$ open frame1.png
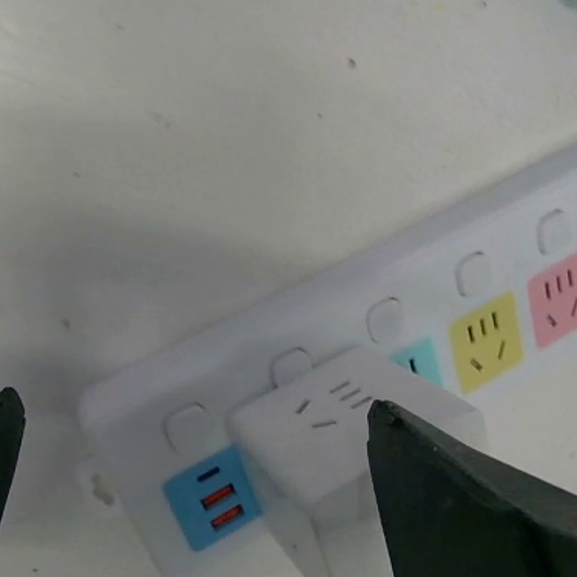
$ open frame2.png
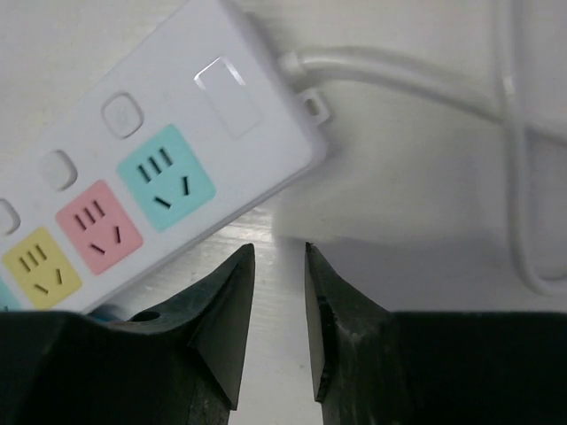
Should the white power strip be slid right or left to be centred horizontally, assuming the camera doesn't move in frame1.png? left
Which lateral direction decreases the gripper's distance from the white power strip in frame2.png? left
